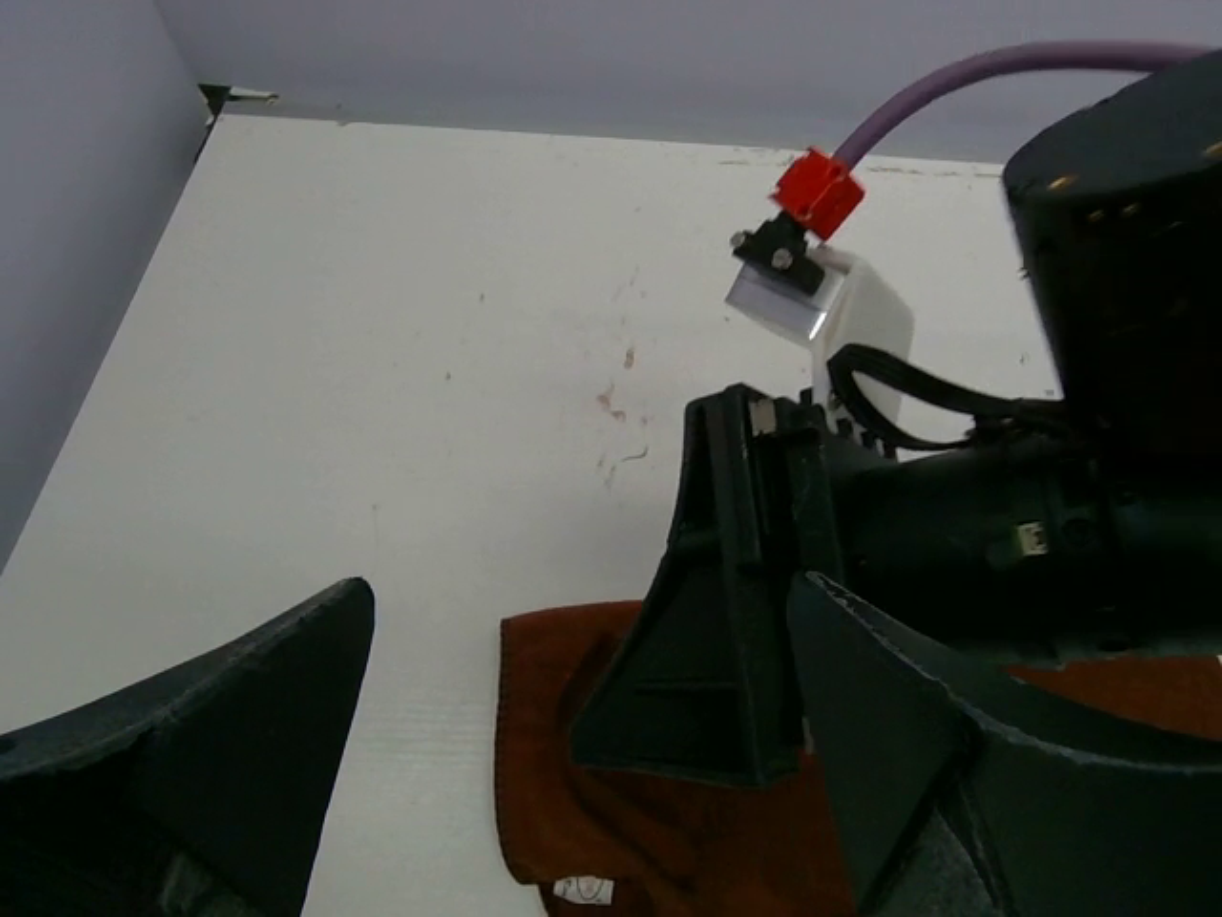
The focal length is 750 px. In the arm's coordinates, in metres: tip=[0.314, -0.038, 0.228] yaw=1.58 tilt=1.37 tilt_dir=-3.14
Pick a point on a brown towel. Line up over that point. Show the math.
Brown towel: pixel (684, 849)
Going straight down, the gripper lands at: (588, 759)
Error right in the image ≈ 0.042 m
Error up in the image ≈ -0.036 m
Image right, in the arm's axes = (cos(yaw), sin(yaw)) = (cos(1.58), sin(1.58)) = (-0.009, 1.000)
Image up, in the arm's axes = (-sin(yaw), cos(yaw)) = (-1.000, -0.009)
Move = error right · image right + error up · image up = 0.042 · (-0.009, 1.000) + (-0.036) · (-1.000, -0.009) = (0.036, 0.042) m
Goal = tip + move = (0.314, -0.038) + (0.036, 0.042) = (0.350, 0.004) m
Distance to move = √(0.036² + 0.042²) = 0.055 m
Already lined up (within 0.02 m)? 0.055 ≥ 0.02, so no
